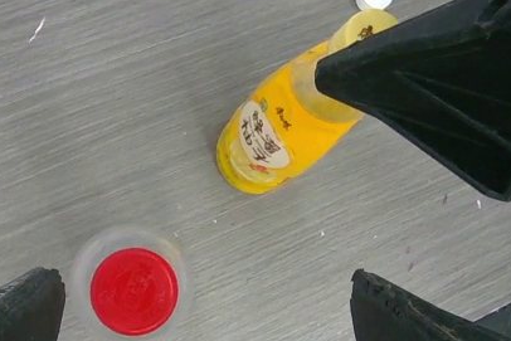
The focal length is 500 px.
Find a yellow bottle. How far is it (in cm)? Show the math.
Pixel: (287, 125)
Endpoints: (281, 68), (344, 133)
Size in the image = √((344 - 281)² + (133 - 68)²) = 91 px
Physical size ≈ 4.9 cm
Depth = focal length × physical size / size in the image = 500 × 4.9 / 91 = 26.9 cm
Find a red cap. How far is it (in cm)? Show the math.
Pixel: (134, 283)
Endpoints: (91, 291), (178, 291)
Size in the image = 178 - 91 = 87 px
Physical size ≈ 3.0 cm
Depth = focal length × physical size / size in the image = 500 × 3.0 / 87 = 17.2 cm
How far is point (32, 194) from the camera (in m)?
0.390
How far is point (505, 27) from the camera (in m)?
0.119
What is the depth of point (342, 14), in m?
0.453
